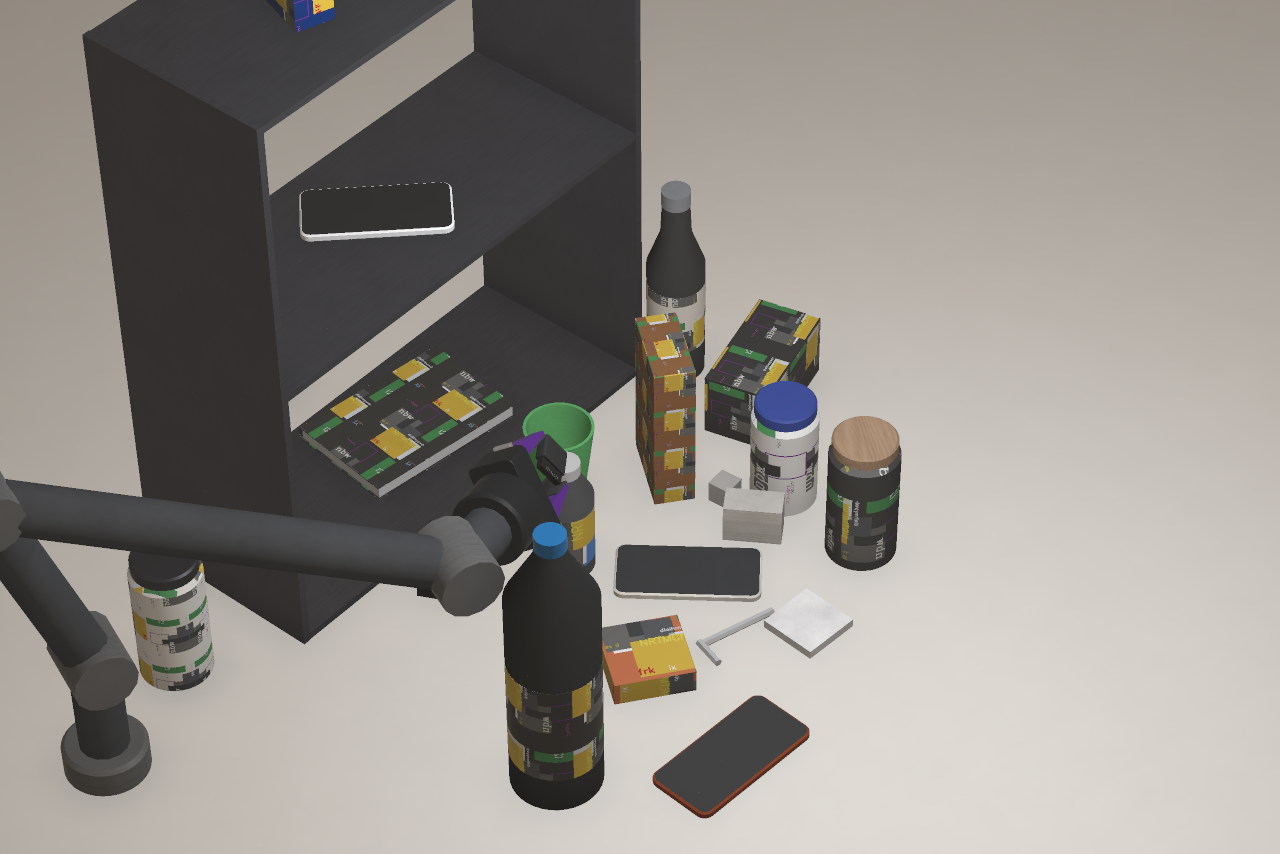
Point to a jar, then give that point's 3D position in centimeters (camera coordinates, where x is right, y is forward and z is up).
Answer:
[170, 620], at (-43.4, 351.0, -17.9)

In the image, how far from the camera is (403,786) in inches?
137.55

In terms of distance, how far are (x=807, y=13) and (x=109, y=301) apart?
903mm

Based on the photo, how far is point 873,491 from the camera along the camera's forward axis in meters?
3.616

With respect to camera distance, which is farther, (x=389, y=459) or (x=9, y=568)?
(x=389, y=459)

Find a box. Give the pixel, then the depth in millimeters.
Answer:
(647, 660), 3572 millimeters

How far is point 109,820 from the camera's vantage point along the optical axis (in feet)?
11.368

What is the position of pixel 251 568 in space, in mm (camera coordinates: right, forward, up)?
(-370, 3615, -135)

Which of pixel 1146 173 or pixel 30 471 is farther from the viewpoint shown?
pixel 1146 173

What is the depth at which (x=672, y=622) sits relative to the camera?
3609 mm

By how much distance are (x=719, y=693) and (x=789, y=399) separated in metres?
0.307

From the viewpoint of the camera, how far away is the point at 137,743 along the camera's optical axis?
3487mm

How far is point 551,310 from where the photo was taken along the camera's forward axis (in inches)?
155.31

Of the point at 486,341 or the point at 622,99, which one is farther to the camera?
the point at 486,341

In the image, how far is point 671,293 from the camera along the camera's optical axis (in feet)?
12.516

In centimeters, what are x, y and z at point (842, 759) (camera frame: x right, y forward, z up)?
(18.8, 351.6, -30.8)

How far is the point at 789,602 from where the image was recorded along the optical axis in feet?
11.982

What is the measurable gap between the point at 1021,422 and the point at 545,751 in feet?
2.317

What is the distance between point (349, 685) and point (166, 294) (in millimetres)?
421
